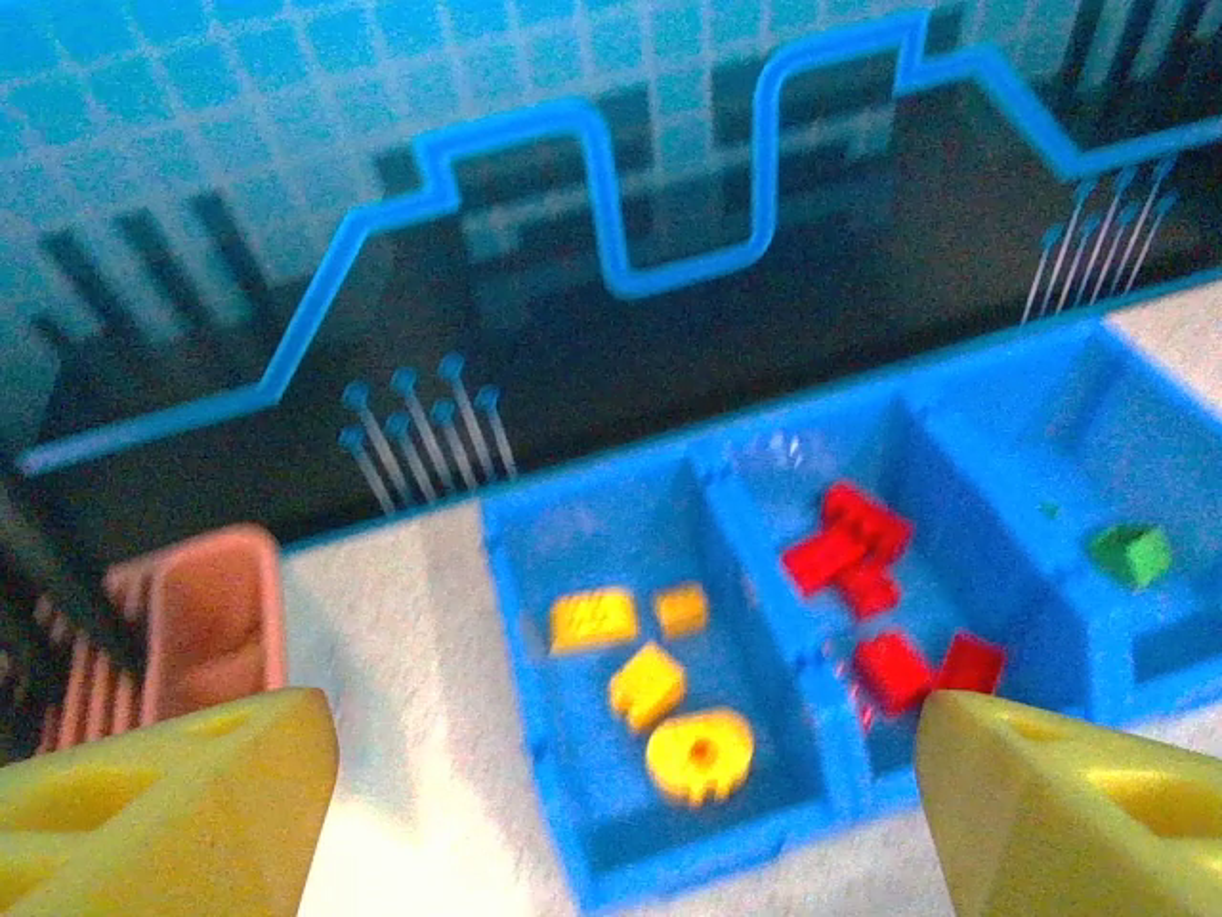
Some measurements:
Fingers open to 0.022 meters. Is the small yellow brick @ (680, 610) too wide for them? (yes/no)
Yes.

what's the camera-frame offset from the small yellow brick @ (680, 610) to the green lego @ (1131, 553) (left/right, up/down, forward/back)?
Right by 0.30 meters; up by 0.04 meters; back by 0.02 meters.

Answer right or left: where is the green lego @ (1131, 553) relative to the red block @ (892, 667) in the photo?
Right.

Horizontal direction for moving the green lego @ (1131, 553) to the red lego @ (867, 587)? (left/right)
Left.

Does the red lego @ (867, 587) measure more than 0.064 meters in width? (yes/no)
No.

